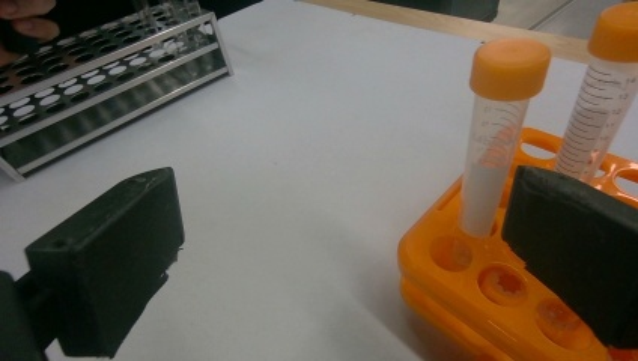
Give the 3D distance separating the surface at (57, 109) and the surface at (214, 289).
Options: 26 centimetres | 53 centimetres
26 centimetres
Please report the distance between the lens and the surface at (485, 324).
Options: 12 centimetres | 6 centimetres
12 centimetres
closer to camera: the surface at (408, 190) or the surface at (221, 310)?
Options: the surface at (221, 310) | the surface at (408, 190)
the surface at (221, 310)
